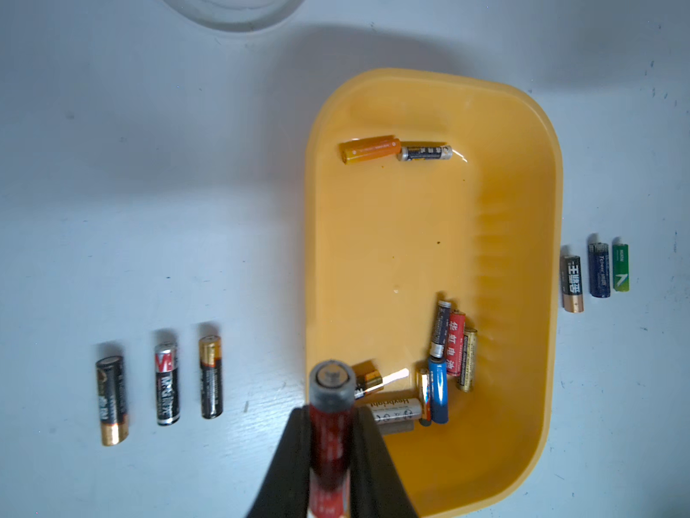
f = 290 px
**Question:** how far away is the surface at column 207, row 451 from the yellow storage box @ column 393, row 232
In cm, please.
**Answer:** About 20.1 cm.

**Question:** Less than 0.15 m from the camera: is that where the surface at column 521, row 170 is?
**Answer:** No

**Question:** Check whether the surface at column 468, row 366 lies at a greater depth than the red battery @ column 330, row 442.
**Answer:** Yes

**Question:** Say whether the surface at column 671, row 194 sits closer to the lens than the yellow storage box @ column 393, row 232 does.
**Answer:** No

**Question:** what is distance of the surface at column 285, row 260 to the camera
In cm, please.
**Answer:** Its depth is about 20.7 cm.

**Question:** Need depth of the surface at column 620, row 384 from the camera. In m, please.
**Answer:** About 0.317 m.

